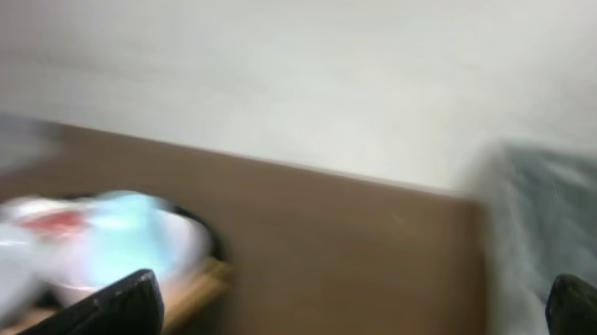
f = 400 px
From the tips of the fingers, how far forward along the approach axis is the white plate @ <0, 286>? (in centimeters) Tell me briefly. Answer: Around 20.1 centimeters forward.
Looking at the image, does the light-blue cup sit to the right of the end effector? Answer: no
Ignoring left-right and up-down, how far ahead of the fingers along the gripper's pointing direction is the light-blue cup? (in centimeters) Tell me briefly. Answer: Around 21.2 centimeters to go.
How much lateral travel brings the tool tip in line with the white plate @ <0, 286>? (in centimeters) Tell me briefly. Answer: For the white plate @ <0, 286>: 31.9 centimeters left.
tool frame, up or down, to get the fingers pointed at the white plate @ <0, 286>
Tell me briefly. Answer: Move down.
